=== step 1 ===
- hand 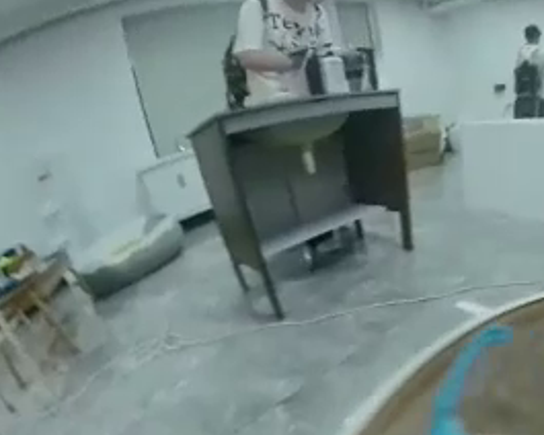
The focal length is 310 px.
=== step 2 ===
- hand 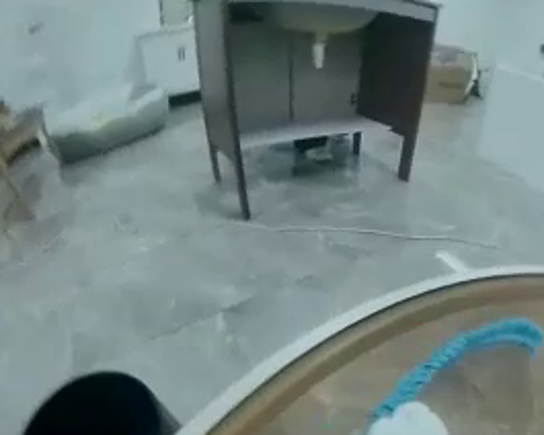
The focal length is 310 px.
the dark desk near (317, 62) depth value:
4 feet
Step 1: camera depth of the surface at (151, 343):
4 feet
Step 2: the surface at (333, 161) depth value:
5 feet
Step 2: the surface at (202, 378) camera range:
2 feet
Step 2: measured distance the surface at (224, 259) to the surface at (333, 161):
3 feet
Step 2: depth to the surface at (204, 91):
4 feet
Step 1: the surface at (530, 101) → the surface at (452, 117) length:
7 feet
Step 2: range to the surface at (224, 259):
3 feet
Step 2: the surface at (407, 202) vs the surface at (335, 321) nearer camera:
The surface at (335, 321)
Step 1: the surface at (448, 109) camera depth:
16 feet
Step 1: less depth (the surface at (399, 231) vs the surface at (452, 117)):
The surface at (399, 231)
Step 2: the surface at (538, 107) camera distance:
4 feet
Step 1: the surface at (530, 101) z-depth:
9 feet
